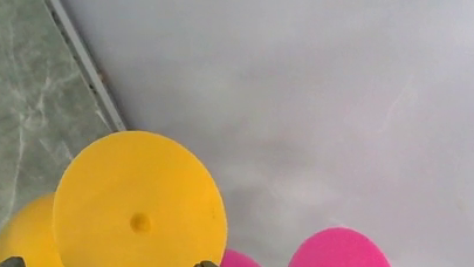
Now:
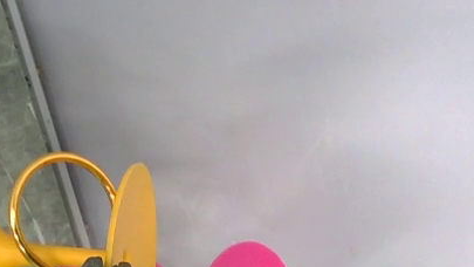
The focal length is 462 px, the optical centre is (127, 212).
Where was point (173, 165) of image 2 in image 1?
[249, 146]
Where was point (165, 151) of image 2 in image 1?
[238, 133]
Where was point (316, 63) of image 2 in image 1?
[384, 13]
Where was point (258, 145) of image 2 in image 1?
[334, 112]
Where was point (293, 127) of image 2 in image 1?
[369, 85]
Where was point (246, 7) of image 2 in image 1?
out of view
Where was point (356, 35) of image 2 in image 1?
out of view
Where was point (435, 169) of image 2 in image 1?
out of view
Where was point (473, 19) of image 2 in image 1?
out of view
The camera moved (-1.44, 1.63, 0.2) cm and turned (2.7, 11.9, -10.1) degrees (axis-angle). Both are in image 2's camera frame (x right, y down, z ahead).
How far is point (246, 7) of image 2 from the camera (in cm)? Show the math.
In image 1: out of view, so can't triangulate
Estimated depth ≈ 33.2 cm
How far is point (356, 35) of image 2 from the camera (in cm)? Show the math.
In image 1: out of view, so can't triangulate
Estimated depth ≈ 27.9 cm
